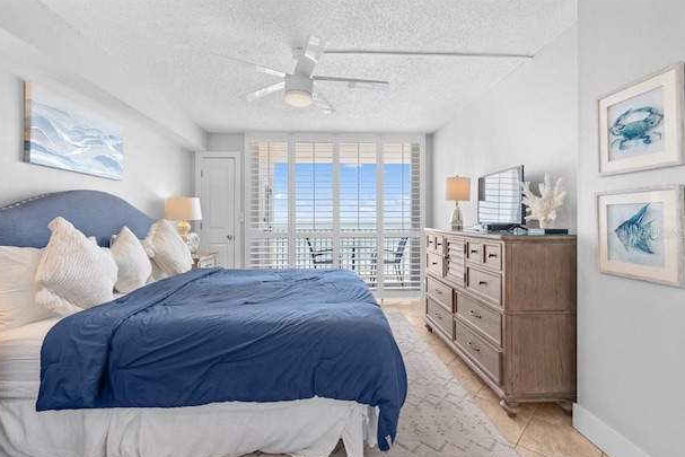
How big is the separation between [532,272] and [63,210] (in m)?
3.30

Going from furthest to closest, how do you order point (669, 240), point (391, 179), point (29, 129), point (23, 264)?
point (391, 179) → point (29, 129) → point (23, 264) → point (669, 240)

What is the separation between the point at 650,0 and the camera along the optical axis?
5.40ft

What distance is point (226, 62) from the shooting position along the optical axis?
2994mm

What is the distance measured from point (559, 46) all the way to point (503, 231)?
1426mm

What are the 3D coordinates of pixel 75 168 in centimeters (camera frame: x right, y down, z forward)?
(-218, -49, 279)

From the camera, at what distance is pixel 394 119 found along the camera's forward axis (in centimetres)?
462

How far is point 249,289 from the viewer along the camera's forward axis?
255cm

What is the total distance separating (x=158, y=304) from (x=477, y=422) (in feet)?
6.86

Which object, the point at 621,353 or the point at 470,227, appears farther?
the point at 470,227

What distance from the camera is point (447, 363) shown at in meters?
3.07

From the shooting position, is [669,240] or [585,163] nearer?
[669,240]

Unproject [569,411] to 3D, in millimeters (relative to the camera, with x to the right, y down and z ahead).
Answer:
(1437, 1161, 2217)

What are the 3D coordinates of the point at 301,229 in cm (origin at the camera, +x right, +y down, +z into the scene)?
(-62, 2, 527)

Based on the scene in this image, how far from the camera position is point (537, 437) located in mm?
2032

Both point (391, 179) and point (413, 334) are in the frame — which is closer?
point (413, 334)

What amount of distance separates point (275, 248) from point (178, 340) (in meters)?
3.61

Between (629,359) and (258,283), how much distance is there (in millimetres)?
2314

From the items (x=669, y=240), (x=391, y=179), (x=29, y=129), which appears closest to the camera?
(x=669, y=240)

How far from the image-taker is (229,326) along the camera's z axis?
1.71 metres

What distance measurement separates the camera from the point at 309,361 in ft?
5.45

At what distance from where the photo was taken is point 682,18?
150 cm

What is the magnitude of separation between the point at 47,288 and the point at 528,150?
3.58m
